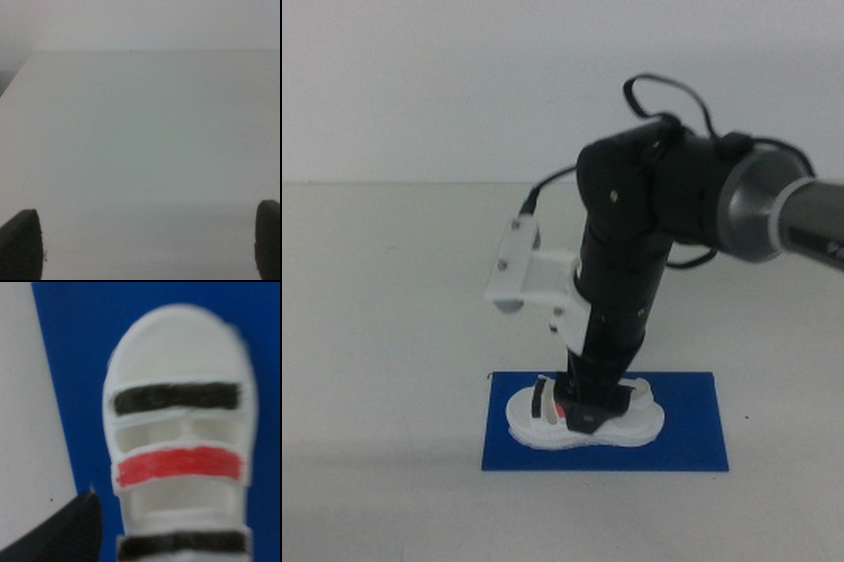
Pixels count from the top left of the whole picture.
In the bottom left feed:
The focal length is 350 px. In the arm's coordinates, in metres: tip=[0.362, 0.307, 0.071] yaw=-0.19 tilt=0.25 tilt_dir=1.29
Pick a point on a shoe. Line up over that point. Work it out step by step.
Shoe: pixel (178, 422)
Where the gripper would land: (202, 515)
Gap right in the image ≈ -0.008 m
Gap up in the image ≈ 0.031 m
Image right, in the arm's axes = (cos(yaw), sin(yaw)) = (cos(-0.19), sin(-0.19)) = (0.982, -0.189)
Image up, in the arm's axes = (-sin(yaw), cos(yaw)) = (0.189, 0.982)
Move = gap right × image right + gap up × image up = -0.008 × (0.982, -0.189) + 0.031 × (0.189, 0.982) = (-0.002, 0.032) m
Target = tip + move = (0.362, 0.307) + (-0.002, 0.032) = (0.360, 0.339) m
Length of the move = √((-0.002)² + 0.032²) = 0.032 m
Lined up before moving (within 0.02 m)? 0.032 ≥ 0.02, so no
